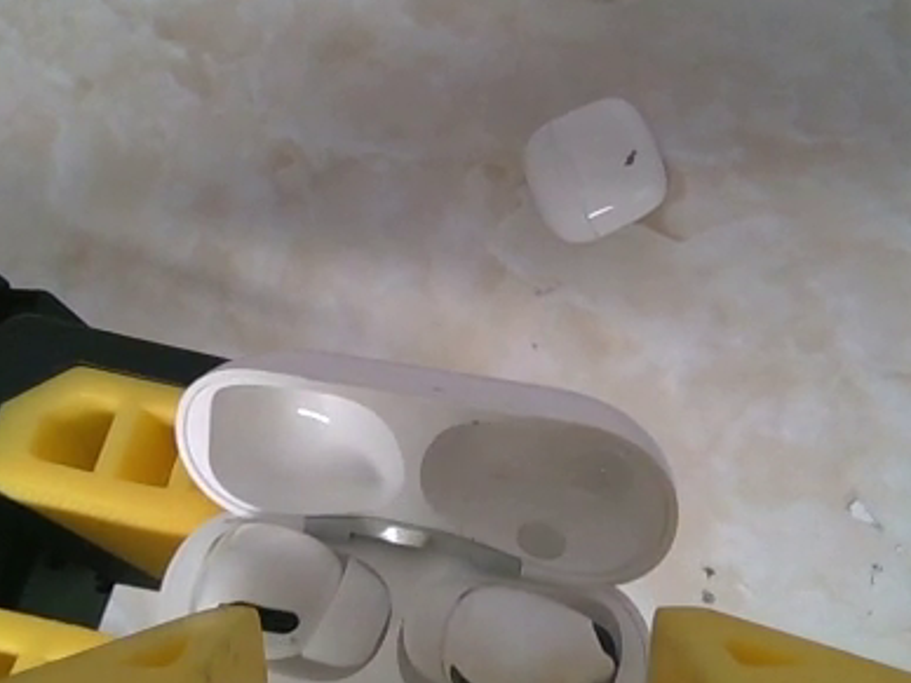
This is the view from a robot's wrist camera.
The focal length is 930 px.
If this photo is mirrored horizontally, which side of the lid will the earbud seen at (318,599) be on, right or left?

Right

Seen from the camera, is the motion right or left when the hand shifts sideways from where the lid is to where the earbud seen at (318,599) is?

Left

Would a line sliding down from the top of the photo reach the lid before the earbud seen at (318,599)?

Yes

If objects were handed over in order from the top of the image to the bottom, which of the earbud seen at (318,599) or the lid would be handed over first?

The lid

